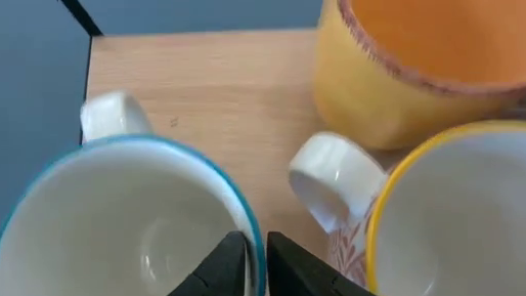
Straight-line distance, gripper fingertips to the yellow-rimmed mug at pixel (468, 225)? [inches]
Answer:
roughly 3.3 inches
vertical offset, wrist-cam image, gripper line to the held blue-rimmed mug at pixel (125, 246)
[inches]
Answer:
0.6 inches down
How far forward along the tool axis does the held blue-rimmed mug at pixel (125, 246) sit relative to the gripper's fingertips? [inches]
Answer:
roughly 1.0 inches
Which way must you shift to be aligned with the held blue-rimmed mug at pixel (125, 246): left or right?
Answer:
left
